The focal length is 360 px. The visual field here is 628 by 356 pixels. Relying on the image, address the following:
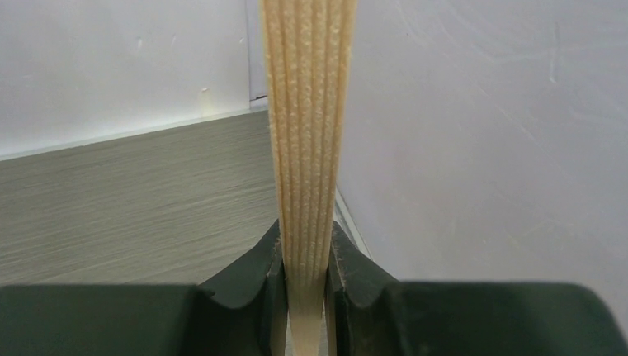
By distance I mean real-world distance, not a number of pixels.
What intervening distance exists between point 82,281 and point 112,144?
207 millimetres

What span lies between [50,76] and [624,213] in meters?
0.560

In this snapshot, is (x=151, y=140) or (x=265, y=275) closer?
(x=265, y=275)

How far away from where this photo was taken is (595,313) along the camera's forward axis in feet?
0.106

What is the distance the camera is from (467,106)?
222 millimetres

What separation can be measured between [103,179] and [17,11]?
202 mm

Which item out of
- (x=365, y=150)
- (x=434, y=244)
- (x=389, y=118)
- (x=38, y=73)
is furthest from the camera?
(x=38, y=73)

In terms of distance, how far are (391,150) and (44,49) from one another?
417 millimetres

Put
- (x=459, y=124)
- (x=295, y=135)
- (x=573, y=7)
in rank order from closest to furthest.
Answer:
(x=295, y=135), (x=573, y=7), (x=459, y=124)

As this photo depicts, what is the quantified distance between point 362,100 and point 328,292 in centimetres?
29.1

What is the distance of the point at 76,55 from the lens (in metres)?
0.433

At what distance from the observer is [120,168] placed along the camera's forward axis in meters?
0.470

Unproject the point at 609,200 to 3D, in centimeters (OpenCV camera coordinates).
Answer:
(12.7, 1.0, 15.3)

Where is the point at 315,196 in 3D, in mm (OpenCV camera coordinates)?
(0, 4, 78)

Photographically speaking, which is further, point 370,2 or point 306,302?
point 370,2

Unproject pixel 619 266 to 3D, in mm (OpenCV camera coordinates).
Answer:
(133, 39, 154)

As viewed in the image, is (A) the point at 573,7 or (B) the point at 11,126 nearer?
(A) the point at 573,7

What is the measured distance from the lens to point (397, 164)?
0.320m

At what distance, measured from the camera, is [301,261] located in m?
0.093

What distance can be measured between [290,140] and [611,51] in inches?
5.75

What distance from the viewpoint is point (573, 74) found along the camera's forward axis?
0.155 meters

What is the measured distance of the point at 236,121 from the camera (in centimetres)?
54.0

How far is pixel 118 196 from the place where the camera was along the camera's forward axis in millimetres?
440
